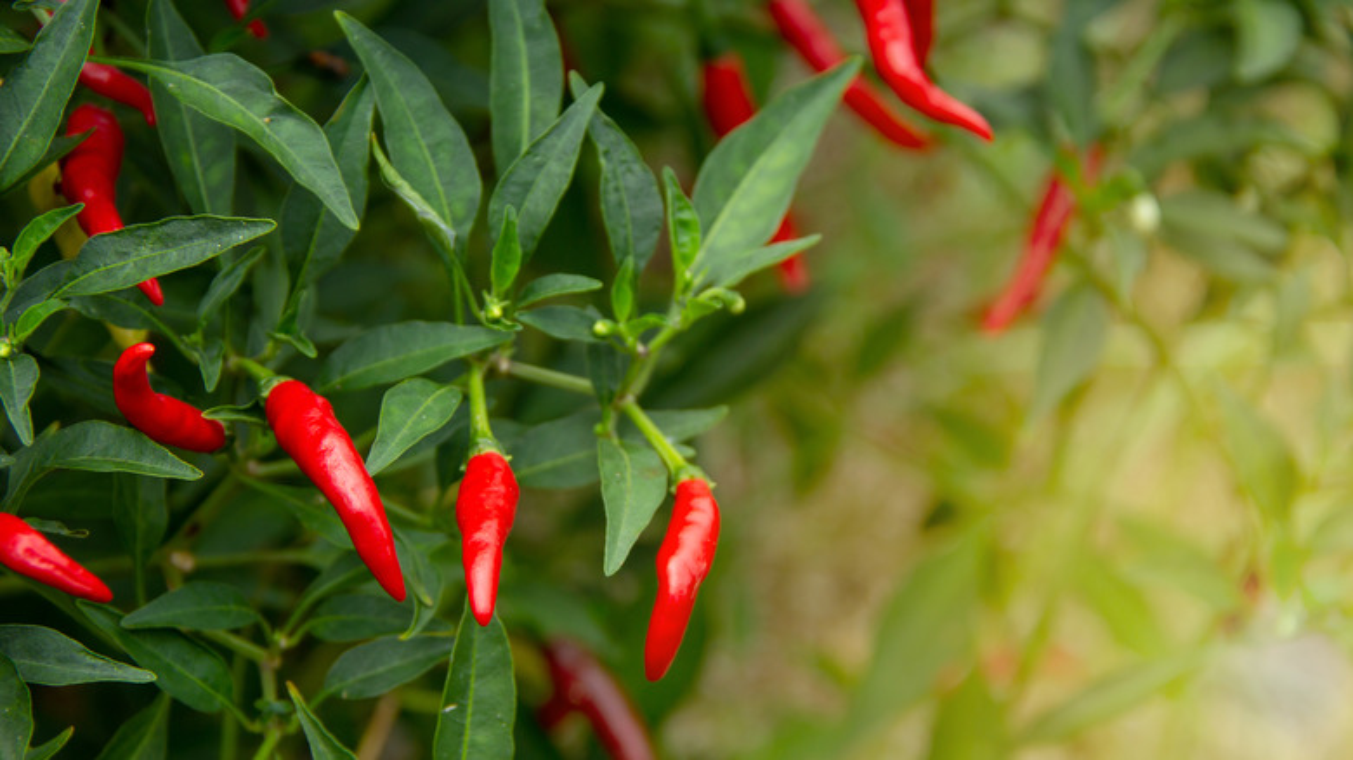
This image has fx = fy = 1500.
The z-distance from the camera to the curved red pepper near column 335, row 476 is 28.5 cm.
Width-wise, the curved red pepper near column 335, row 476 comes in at 1.0 cm.
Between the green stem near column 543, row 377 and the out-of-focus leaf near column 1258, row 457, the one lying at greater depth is the out-of-focus leaf.
